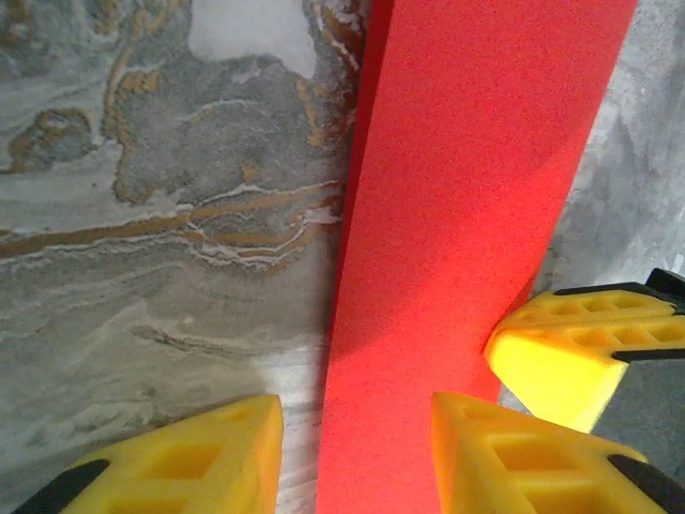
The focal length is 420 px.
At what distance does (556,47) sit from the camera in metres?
0.106

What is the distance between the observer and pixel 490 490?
0.185ft

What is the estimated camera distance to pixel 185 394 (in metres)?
0.081

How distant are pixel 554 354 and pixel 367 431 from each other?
0.063m

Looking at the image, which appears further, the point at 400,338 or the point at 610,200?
the point at 610,200

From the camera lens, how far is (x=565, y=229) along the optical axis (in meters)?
0.162

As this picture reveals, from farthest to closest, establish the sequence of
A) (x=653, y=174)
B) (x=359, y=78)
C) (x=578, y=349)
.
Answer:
(x=653, y=174), (x=578, y=349), (x=359, y=78)

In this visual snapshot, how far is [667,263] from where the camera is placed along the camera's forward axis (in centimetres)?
29.2

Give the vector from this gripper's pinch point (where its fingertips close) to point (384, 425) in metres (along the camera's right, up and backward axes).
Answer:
(0.010, -0.017, -0.037)

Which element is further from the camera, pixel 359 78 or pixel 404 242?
pixel 404 242

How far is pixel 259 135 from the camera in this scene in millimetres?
71

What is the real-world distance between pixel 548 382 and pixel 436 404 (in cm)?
6.7

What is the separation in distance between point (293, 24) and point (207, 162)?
0.026 m

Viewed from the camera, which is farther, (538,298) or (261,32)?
(538,298)

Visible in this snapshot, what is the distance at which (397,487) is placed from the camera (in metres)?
0.151

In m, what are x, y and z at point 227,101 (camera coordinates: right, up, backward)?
(-0.019, 0.024, -0.065)

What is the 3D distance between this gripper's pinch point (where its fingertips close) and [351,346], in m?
0.018

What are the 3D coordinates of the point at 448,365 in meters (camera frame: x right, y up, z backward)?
(0.034, -0.036, -0.140)

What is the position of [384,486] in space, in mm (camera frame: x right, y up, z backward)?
(13, -79, -145)

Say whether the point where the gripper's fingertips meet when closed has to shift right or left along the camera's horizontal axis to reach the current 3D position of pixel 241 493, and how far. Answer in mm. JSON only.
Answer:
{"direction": "left", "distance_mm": 17}

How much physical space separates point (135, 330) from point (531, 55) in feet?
0.349

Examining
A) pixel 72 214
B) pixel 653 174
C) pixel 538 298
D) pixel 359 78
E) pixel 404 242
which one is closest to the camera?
pixel 72 214

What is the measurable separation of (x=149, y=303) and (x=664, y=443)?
0.499 feet

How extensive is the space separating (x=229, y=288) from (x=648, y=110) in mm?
184

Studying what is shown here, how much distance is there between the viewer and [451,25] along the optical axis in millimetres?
84

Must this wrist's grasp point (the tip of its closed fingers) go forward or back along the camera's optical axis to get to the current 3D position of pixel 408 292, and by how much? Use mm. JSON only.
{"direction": "forward", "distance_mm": 18}

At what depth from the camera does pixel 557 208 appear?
0.469 ft
